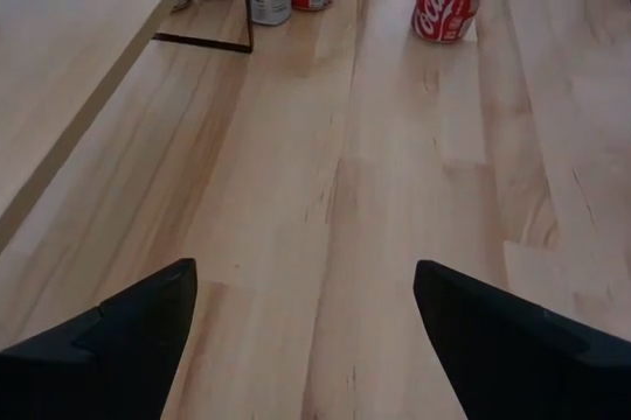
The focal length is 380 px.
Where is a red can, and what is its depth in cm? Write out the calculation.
Position in the image: (439, 19)
Edges: (413, 21), (471, 21)
Span in the image = 471 − 413 = 58 px
Actual span ≈ 6.1 cm
Depth = focal length × actual span ÷ span in the image = 380 × 6.1 ÷ 58 = 40.0 cm
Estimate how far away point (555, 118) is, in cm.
37.2
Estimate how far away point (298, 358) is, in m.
0.257
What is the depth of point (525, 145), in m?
0.354
